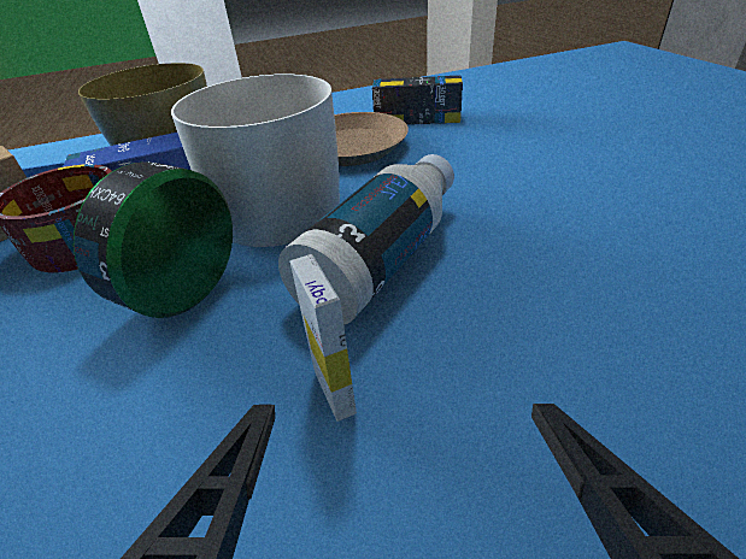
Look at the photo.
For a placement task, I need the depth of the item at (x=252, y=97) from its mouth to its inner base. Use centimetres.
Roughly 8.3 centimetres.

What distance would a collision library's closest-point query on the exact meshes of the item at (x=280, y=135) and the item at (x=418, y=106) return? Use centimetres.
Roughly 13.1 centimetres.

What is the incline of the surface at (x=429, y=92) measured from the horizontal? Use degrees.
Roughly 90 degrees.

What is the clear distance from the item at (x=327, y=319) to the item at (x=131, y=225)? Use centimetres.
Roughly 9.2 centimetres.

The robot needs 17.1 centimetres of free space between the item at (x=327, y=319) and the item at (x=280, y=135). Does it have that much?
No.

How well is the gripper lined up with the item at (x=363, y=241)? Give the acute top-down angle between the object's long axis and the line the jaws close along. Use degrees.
Roughly 57 degrees.

